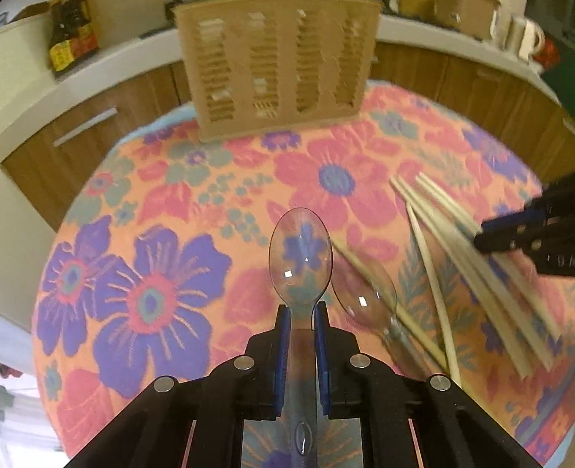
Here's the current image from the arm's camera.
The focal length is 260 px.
[request] Compute the depth of the point at <227, 114> in camera coordinates. [cm] No need to be exact. Reply in plain English.
[reply] Around 23 cm.
[request] Tell me how far into the scene the point at <141, 346> sits, measured from the camera. [cm] No need to be exact. Reply in plain English.
[reply] That's 14 cm.
[request] depth check: the point at <302, 261> vs the point at <212, 73>, which is farther
Reply in plain English.
[reply] The point at <212, 73> is deeper.
[request] Given the point at <270, 138> and the point at <334, 197>, return the one farther from the camera. Reply in plain English.
[reply] The point at <270, 138>, by depth.
[request] Checking: how far is the point at <384, 171> from my camera right now? [cm] No need to be exact. Reply in plain English.
[reply] The camera is 22 cm from the point at <384, 171>.
[request] So how far is the point at <302, 261> from the point at <212, 73>? [cm] No need to be exact. Reply in plain English.
[reply] Close to 19 cm.
